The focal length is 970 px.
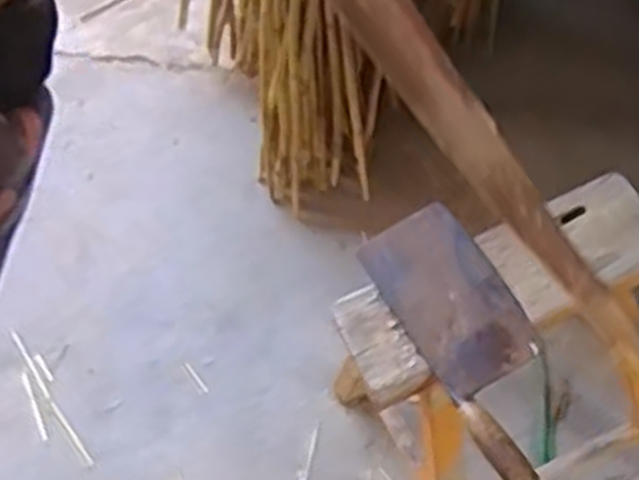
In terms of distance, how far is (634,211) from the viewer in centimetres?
98.1

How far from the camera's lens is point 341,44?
4.357 feet

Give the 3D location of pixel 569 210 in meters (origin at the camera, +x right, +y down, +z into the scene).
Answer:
(0.262, -0.031, 0.991)

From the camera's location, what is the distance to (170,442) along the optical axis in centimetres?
144.0

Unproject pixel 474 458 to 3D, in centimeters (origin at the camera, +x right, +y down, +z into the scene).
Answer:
(19.1, 26.7, 116.8)

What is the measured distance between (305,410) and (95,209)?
0.494 meters

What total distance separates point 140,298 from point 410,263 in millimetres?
685

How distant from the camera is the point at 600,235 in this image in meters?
0.979

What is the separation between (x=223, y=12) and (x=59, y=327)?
57.6cm

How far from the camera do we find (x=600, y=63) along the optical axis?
1.720m

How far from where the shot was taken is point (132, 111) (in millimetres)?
1722

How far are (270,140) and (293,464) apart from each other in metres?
0.493

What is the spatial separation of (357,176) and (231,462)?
18.89 inches

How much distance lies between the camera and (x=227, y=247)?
5.262 ft

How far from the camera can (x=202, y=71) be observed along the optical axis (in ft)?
5.941

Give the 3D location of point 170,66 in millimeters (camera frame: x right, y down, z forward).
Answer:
(-261, -312, 1826)

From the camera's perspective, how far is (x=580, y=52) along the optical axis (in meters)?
1.732
